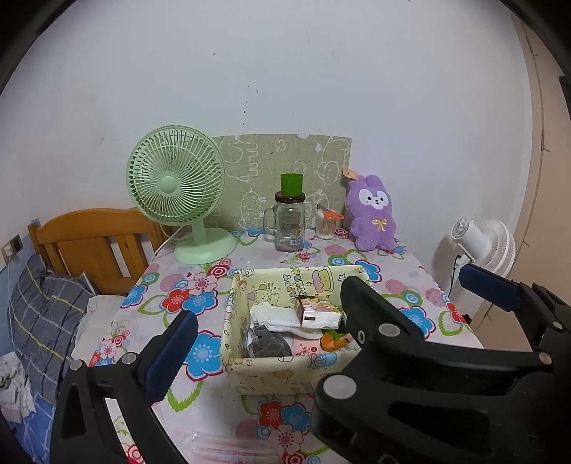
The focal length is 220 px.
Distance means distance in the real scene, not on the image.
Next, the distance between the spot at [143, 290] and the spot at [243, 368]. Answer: approx. 0.358 m
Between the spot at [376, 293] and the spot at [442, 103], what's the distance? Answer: approx. 0.815 m
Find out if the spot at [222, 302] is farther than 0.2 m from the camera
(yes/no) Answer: yes
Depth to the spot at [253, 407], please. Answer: approx. 0.224 m
